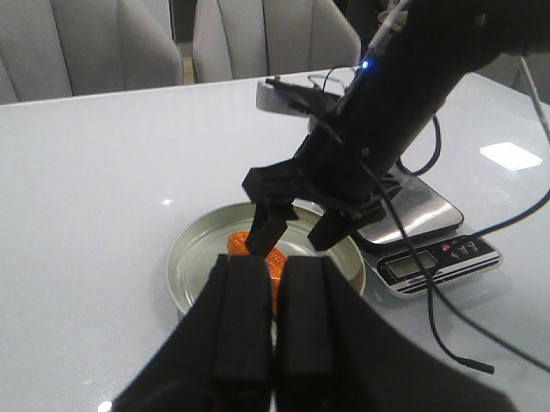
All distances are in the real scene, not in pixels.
Measured point to point, pixel (429, 368) and pixel (27, 227) are 0.530 meters apart.
The segment joining pixel (314, 172) and pixel (78, 196) has a length of 0.368 meters.
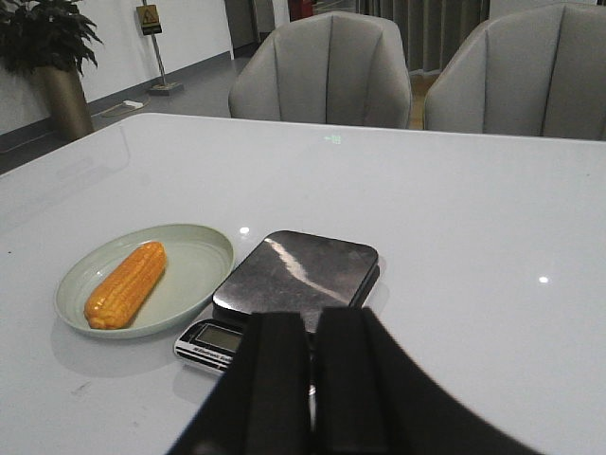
Measured point to point, pixel (394, 91) and pixel (252, 175) are 0.455 meters apart.
The segment joining pixel (190, 182) and pixel (507, 204) has a length of 0.491 meters.
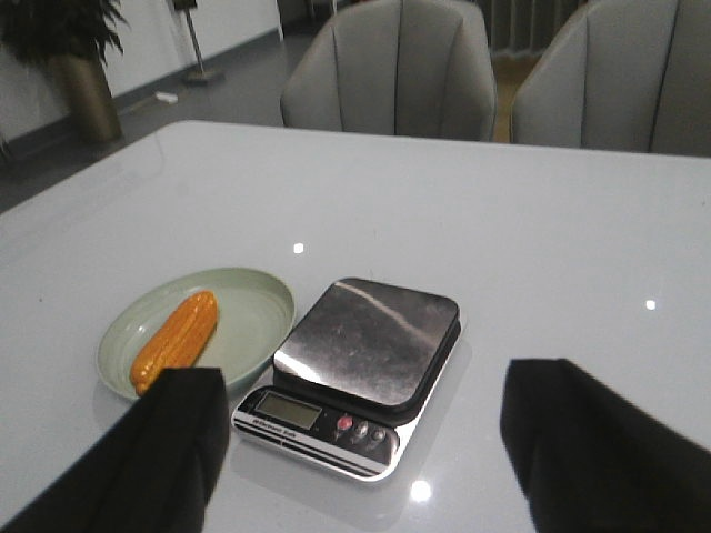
Measured point to point, pixel (466, 122) and pixel (507, 209) are 0.424 meters apart.
The segment joining pixel (59, 192) and pixel (694, 325) has a length of 0.936 meters.
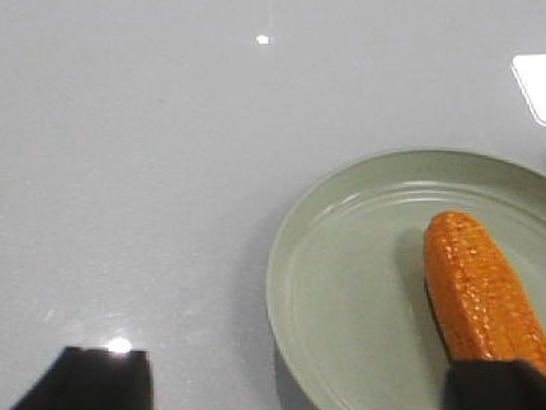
Measured point to point, pixel (279, 217) and pixel (448, 42) are 0.213 meters apart.
The segment joining pixel (433, 294) and pixel (249, 119) has a length of 0.178 meters.
